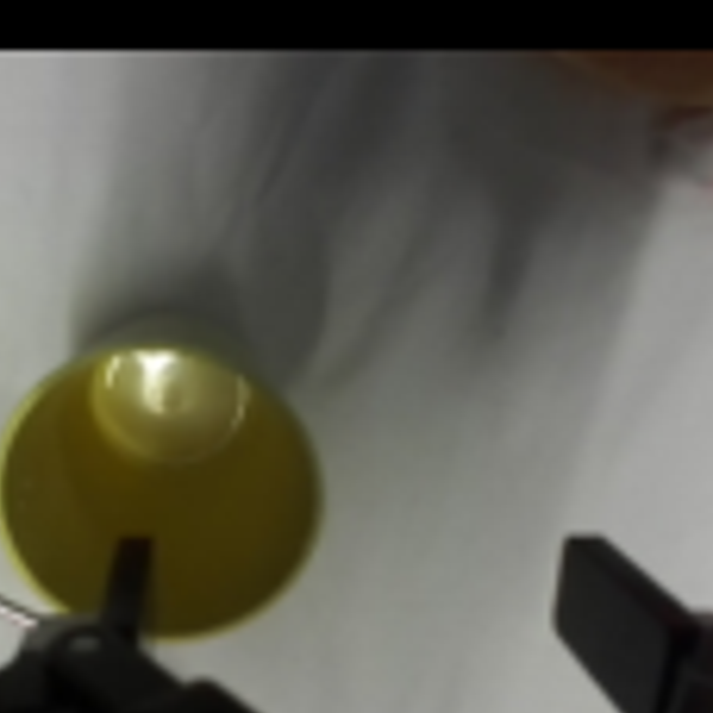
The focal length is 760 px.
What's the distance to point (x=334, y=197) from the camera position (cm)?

24.2 centimeters

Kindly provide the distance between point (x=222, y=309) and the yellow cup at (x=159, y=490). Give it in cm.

6.3 centimeters

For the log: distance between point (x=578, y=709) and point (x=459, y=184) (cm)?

20.7 centimeters

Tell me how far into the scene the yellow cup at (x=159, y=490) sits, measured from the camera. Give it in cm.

24.1 centimeters

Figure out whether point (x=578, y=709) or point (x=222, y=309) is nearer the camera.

point (x=222, y=309)

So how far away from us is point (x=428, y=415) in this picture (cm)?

26.3 centimeters

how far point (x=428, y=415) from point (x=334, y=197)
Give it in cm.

7.8 centimeters

